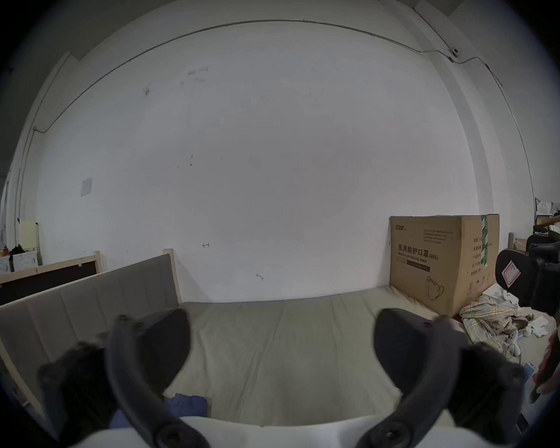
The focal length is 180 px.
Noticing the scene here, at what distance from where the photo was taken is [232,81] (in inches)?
41.77

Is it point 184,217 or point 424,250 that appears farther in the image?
point 184,217

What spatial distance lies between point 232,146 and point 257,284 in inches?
35.71

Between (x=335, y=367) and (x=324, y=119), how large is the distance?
1.371 meters

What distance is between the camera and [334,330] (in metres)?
0.683

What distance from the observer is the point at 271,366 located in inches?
19.50

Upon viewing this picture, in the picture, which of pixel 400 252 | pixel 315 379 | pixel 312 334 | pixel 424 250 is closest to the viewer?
pixel 315 379

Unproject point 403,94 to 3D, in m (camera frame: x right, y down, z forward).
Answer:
(1.115, -1.195, 1.083)

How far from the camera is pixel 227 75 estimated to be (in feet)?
3.474

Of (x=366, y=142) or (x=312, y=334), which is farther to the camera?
(x=366, y=142)

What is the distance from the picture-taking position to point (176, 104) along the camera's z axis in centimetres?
105.2

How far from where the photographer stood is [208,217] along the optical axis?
3.534ft

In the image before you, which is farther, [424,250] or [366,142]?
[366,142]

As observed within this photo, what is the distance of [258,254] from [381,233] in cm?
85.1

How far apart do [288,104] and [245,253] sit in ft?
3.460

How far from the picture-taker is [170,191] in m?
1.065

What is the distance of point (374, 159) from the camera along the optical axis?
3.607 ft

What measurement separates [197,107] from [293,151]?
0.809 meters

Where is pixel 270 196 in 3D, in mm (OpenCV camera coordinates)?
(-60, -170, 1086)

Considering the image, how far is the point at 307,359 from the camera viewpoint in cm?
52.0

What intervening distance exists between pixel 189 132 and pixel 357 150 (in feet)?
3.872

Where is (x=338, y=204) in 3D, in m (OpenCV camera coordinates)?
(0.371, -0.128, 1.100)

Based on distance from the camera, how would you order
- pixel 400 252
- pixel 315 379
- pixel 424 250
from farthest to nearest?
1. pixel 400 252
2. pixel 424 250
3. pixel 315 379
